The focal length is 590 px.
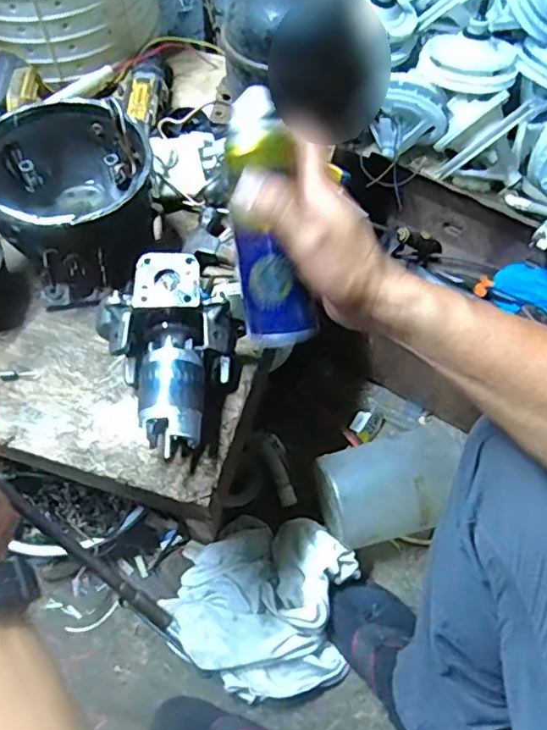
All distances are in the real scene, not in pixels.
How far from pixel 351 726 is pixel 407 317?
0.608 m

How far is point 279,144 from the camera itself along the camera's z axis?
15.06 inches

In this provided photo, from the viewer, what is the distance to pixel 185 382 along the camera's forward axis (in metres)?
0.526

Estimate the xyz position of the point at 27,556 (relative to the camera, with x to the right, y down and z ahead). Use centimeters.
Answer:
(-31.3, 24.4, 75.0)

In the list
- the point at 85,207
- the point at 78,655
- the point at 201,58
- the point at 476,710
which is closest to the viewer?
the point at 476,710

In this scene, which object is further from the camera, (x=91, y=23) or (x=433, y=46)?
(x=433, y=46)

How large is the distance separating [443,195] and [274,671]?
2.324 ft

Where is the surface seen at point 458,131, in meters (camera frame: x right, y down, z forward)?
(0.285, -0.360, 0.900)

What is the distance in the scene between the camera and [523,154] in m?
0.991

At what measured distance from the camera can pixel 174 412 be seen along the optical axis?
51.0 centimetres

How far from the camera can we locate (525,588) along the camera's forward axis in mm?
444

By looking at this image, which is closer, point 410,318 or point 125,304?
point 410,318

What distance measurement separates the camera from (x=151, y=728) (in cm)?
73.0

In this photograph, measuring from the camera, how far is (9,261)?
2.163 feet

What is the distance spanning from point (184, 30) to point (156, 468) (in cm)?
81.6

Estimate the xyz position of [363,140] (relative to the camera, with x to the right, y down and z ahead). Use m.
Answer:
(0.152, -0.379, 0.980)

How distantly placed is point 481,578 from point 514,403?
0.181 metres

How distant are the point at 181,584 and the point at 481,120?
0.795 m

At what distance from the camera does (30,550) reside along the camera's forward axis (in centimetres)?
75.5

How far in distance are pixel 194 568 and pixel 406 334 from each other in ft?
1.802

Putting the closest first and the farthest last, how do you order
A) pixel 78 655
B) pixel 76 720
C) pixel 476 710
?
pixel 76 720 < pixel 476 710 < pixel 78 655

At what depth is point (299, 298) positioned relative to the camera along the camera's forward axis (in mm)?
407
